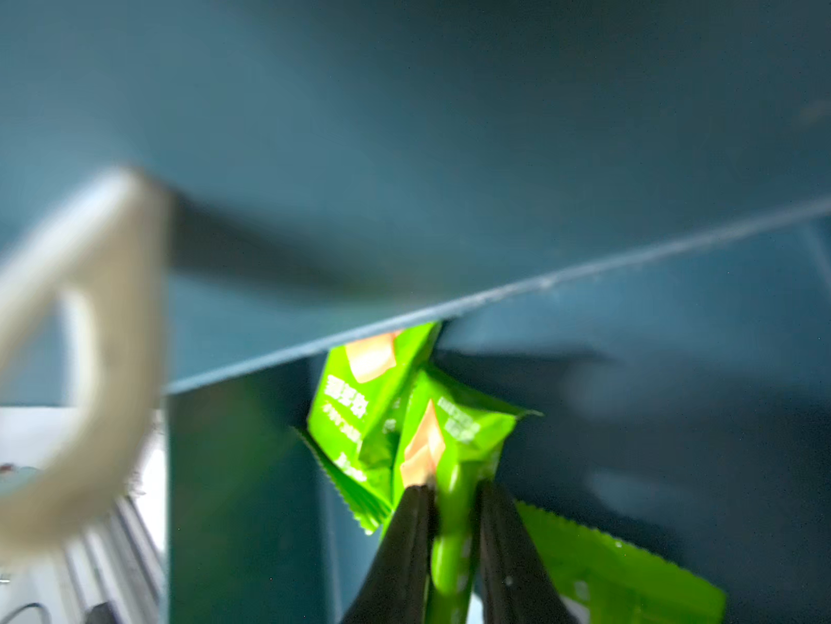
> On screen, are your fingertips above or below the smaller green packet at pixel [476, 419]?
below
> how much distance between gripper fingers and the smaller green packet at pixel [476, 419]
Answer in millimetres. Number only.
28
